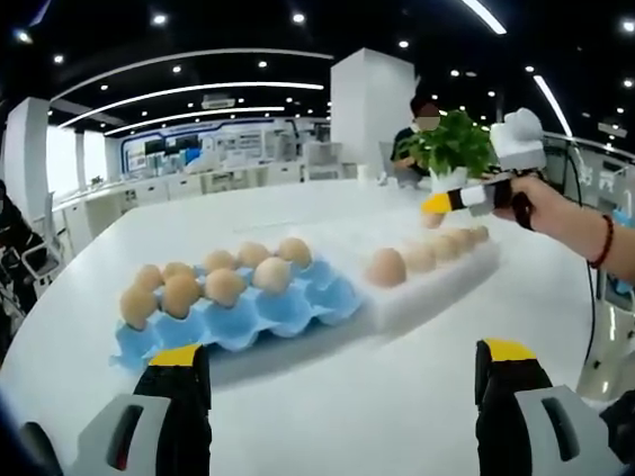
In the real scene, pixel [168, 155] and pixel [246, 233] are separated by 19.0ft, point to point.
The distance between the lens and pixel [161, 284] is 0.7ft.
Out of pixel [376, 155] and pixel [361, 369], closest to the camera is pixel [361, 369].
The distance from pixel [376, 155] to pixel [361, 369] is 11.7ft.
